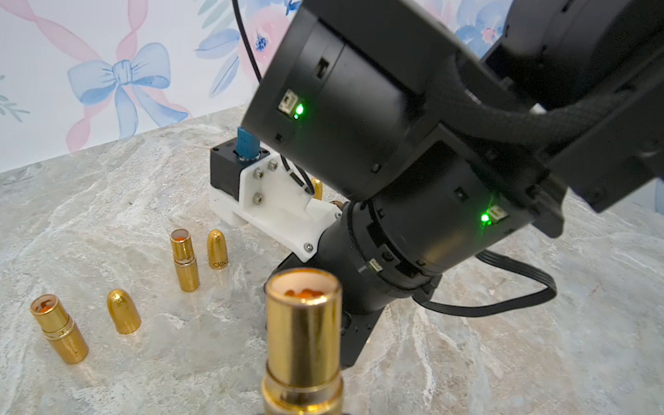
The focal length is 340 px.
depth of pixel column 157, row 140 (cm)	49.4
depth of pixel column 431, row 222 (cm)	15.0
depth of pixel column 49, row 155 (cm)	44.8
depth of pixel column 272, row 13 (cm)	62.6
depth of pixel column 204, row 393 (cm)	23.7
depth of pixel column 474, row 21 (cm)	64.6
